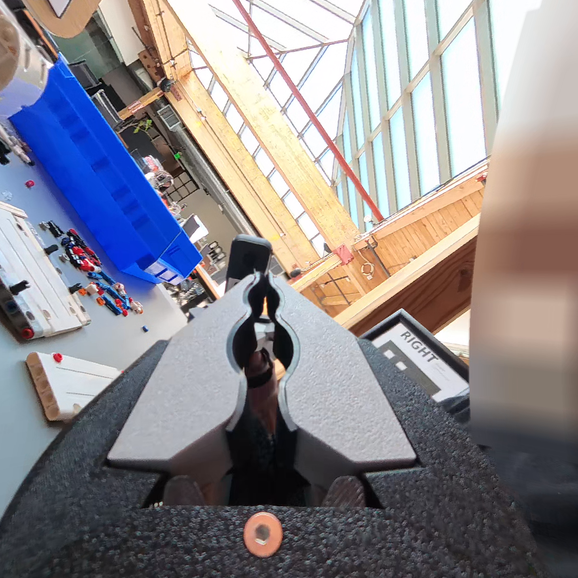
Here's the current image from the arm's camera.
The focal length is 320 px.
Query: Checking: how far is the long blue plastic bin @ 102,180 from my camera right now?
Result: I'd estimate 42.3 cm.
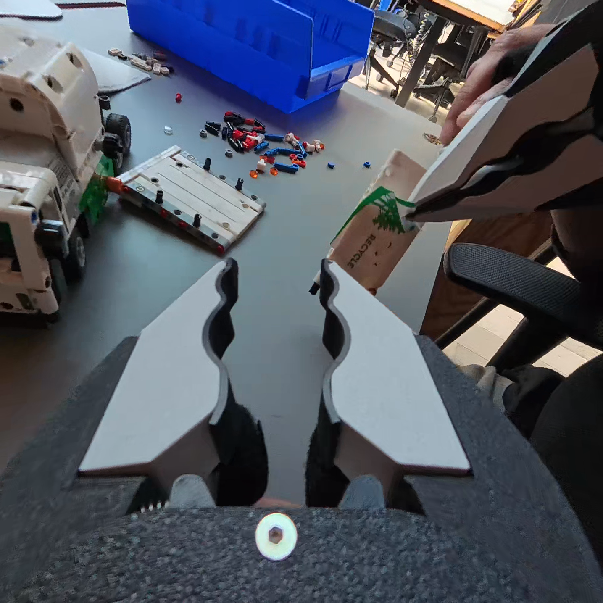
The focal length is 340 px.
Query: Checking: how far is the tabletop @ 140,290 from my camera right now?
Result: I'd estimate 20.7 cm.
